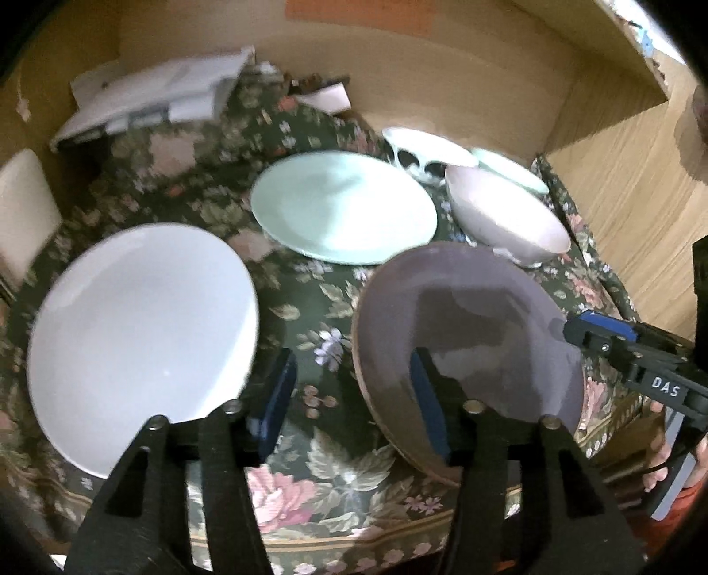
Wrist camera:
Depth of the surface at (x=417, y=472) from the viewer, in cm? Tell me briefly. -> The surface at (x=417, y=472) has a depth from the camera of 12.4 cm.
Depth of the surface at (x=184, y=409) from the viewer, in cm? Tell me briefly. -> The surface at (x=184, y=409) has a depth from the camera of 11.9 cm.
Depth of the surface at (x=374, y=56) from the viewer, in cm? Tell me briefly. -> The surface at (x=374, y=56) has a depth from the camera of 28.2 cm.
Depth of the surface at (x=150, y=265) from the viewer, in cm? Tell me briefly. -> The surface at (x=150, y=265) has a depth from the camera of 17.1 cm.
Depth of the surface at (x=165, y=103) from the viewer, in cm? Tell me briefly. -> The surface at (x=165, y=103) has a depth from the camera of 13.9 cm.
